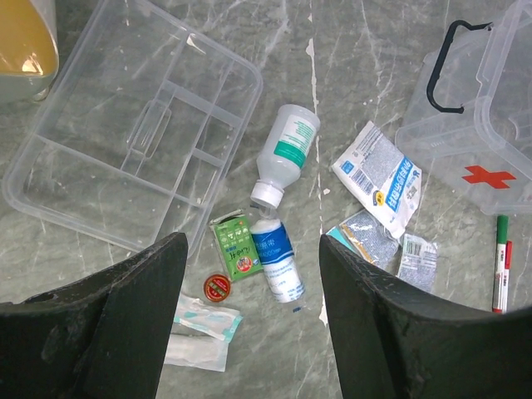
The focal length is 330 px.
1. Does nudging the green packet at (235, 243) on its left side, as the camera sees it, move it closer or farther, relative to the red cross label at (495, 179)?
Closer
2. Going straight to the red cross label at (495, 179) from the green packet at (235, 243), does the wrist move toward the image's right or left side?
Right
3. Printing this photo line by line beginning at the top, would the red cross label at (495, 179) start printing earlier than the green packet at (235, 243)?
Yes
